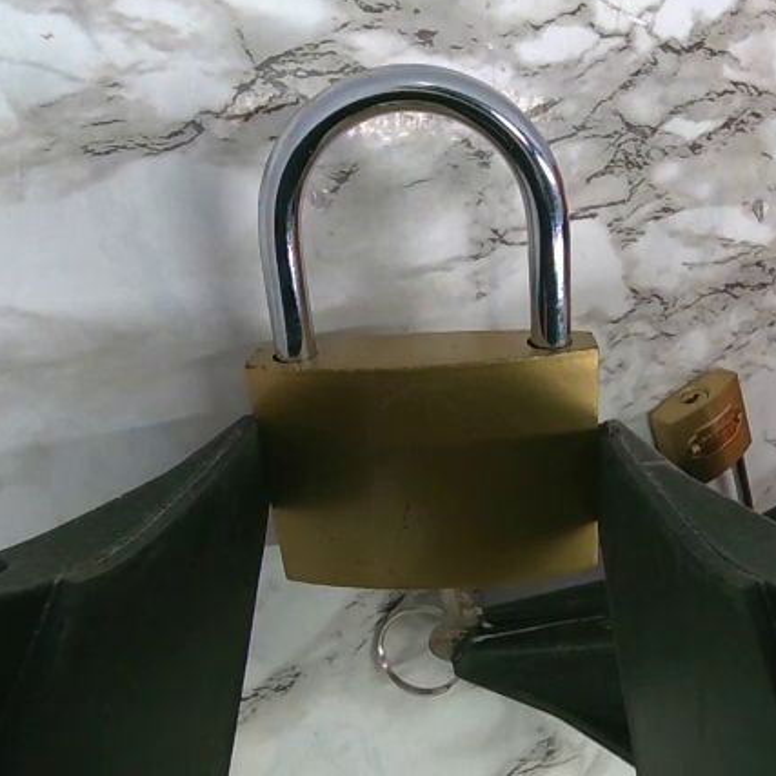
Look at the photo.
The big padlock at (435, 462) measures 2.2 inches across.
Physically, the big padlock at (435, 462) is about 3.9 inches in length.
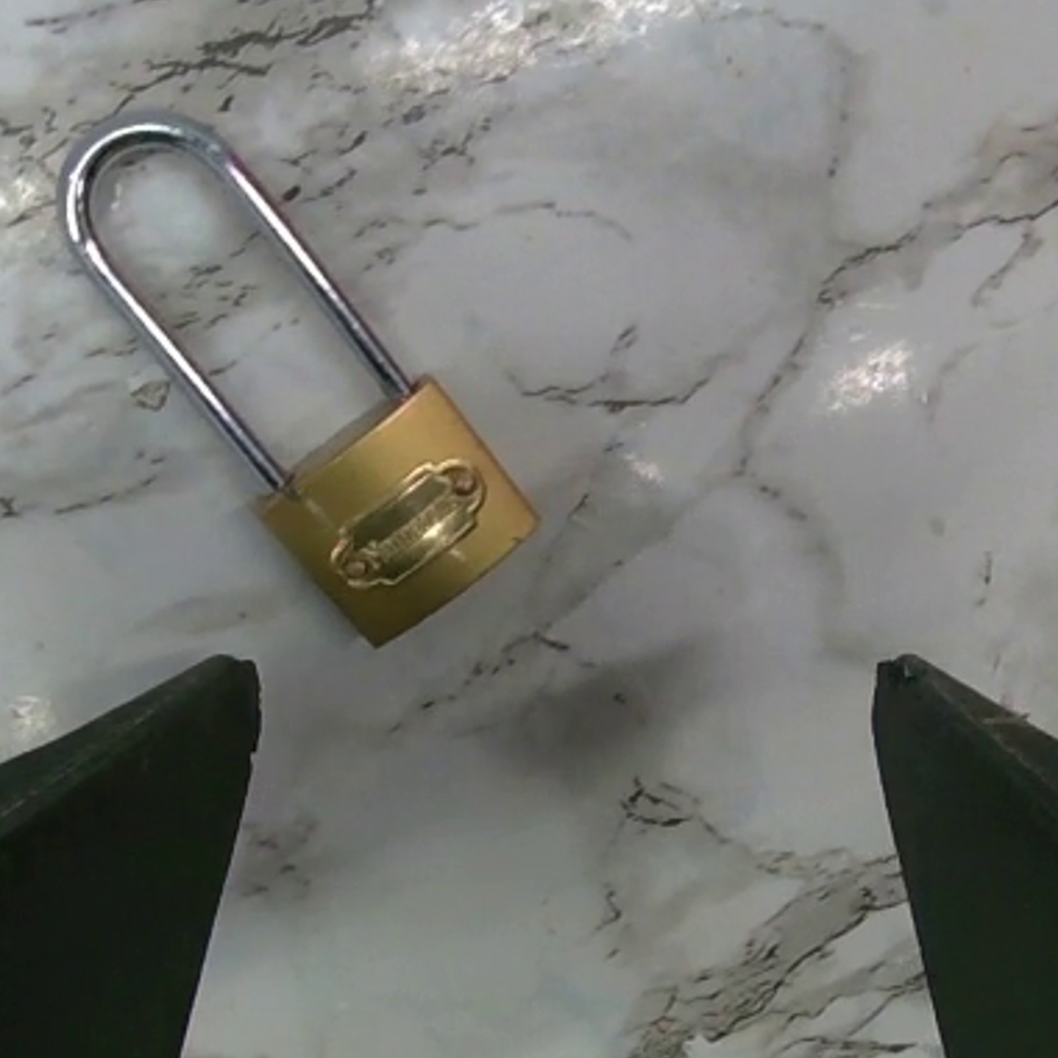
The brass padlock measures 1.0 inches across.
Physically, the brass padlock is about 2.9 inches in length.
